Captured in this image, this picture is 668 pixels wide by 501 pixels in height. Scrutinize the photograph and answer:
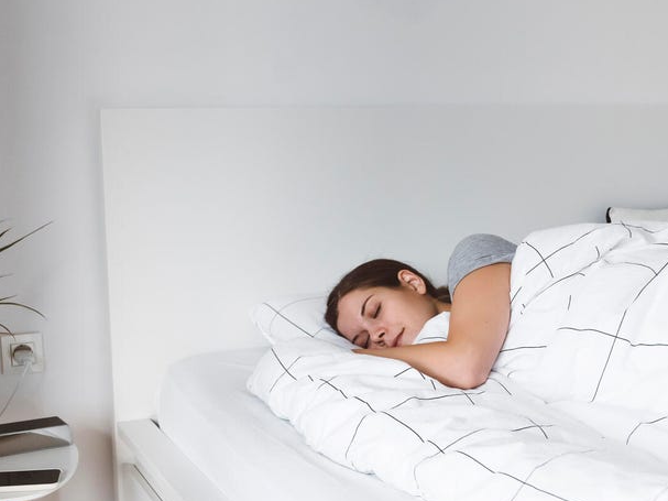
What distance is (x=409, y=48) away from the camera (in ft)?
7.64

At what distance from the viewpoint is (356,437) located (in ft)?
4.49

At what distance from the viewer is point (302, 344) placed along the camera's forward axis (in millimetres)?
1755

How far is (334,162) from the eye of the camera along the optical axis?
2.19 metres

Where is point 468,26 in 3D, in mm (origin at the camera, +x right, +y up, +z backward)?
(334, 557, -2397)

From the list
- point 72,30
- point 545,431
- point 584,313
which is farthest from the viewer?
point 72,30

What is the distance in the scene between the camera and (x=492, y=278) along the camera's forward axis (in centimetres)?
174

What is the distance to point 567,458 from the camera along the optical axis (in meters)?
1.12

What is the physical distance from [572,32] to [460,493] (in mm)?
1712

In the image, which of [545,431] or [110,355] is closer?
[545,431]

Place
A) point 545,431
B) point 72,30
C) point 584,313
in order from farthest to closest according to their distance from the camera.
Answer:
point 72,30 → point 584,313 → point 545,431

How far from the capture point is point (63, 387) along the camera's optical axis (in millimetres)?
2043

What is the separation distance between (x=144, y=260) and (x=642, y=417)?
111 cm

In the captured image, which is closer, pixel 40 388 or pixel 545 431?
pixel 545 431

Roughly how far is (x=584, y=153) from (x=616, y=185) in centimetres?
13

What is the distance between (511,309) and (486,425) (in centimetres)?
45

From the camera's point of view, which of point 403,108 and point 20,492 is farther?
point 403,108

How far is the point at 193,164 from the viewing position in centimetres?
205

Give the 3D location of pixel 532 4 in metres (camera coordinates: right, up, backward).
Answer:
(0.51, 0.63, -2.48)

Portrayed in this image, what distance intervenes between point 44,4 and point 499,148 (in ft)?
3.72

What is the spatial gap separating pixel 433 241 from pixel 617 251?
726 mm

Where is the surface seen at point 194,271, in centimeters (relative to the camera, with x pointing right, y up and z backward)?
(-31, -5, -207)

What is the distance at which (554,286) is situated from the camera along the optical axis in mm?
1629
